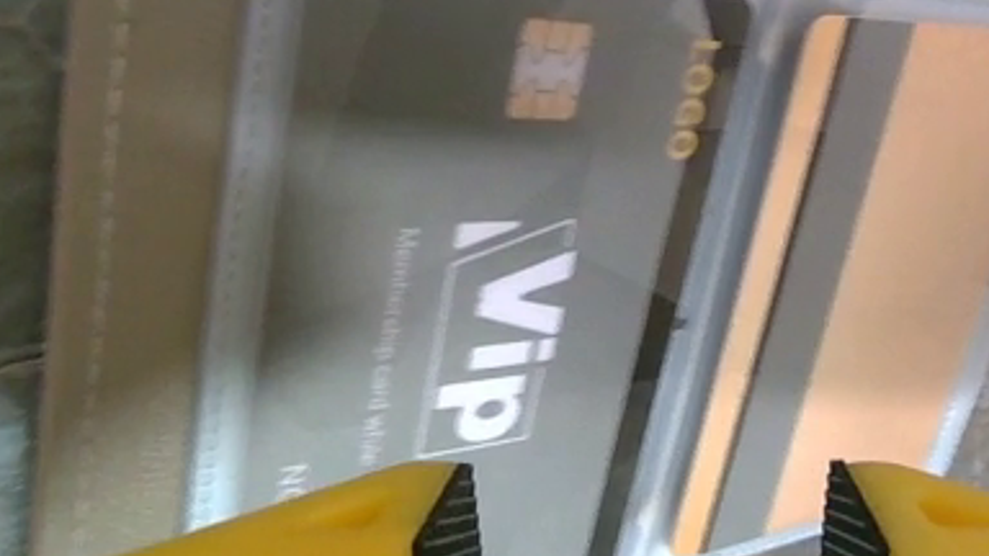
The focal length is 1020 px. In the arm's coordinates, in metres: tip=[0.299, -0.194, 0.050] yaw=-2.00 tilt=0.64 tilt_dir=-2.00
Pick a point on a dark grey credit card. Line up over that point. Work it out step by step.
Dark grey credit card: pixel (503, 129)
Going straight down, the gripper lands at: (486, 342)
Offset right in the picture ≈ 0.006 m
Offset up in the picture ≈ 0.024 m
Picture right, in the arm's axes = (cos(yaw), sin(yaw)) = (cos(-2.00), sin(-2.00)) = (-0.416, -0.909)
Picture up, in the arm's axes = (-sin(yaw), cos(yaw)) = (0.909, -0.416)
Move = offset right × picture right + offset up × picture up = 0.006 × (-0.416, -0.909) + 0.024 × (0.909, -0.416) = (0.019, -0.015) m
New position = tip + move = (0.299, -0.194) + (0.019, -0.015) = (0.318, -0.209) m
Distance to move = √(0.019² + (-0.015)²) = 0.024 m
Lined up already (within 0.02 m)? 0.024 ≥ 0.02, so no
